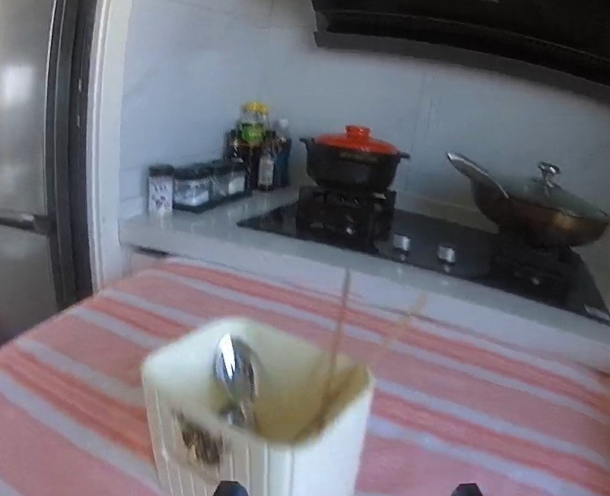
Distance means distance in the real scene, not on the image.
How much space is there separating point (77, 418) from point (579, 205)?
930 millimetres

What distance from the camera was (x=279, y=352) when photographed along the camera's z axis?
0.41 meters

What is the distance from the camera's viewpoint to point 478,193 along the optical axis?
3.011 ft

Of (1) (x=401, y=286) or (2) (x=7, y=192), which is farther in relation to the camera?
(2) (x=7, y=192)

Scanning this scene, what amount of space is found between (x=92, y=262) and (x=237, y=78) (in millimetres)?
653

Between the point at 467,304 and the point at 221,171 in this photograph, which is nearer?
the point at 467,304

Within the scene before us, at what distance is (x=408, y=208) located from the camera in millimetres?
1297

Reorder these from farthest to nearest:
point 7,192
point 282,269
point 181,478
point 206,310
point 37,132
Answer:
1. point 7,192
2. point 37,132
3. point 282,269
4. point 206,310
5. point 181,478

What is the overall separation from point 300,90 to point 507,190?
2.459 feet

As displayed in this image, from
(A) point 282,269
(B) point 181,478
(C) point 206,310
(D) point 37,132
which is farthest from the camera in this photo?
(D) point 37,132

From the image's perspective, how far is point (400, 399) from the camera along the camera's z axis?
0.53 metres

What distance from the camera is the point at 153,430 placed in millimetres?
348

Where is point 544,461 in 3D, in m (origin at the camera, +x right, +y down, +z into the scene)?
(0.266, 0.224, 0.425)

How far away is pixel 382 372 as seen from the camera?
0.58 m

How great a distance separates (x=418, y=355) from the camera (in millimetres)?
634

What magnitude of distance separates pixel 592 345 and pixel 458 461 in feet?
1.21

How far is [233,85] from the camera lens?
49.76 inches

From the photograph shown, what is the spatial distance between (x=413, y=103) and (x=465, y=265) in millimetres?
566

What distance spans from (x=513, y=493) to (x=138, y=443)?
0.38 metres

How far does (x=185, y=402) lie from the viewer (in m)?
0.31

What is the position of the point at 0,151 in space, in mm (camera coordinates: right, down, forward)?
(-799, -309, 1038)

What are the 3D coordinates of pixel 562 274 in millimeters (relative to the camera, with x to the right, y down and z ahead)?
(511, 30, 838)

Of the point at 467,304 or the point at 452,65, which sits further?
the point at 452,65
